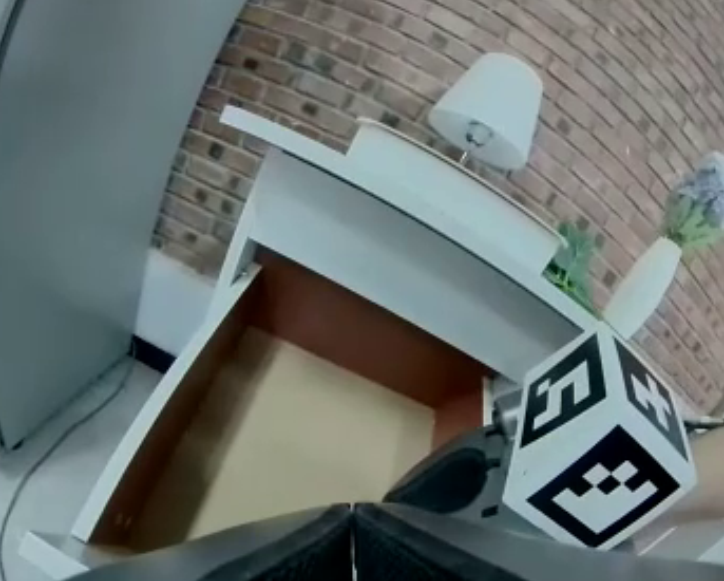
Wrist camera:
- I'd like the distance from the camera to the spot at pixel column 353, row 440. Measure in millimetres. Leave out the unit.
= 331
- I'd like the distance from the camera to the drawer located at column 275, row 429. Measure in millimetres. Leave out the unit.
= 302
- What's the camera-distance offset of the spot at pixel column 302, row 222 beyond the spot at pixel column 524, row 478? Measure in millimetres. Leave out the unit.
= 155
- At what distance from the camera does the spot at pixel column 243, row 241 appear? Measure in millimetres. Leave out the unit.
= 275
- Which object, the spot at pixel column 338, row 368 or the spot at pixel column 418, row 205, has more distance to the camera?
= spot at pixel column 338, row 368
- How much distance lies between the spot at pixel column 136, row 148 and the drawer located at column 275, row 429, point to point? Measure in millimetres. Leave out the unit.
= 617
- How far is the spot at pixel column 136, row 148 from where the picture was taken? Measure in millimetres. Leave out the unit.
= 547
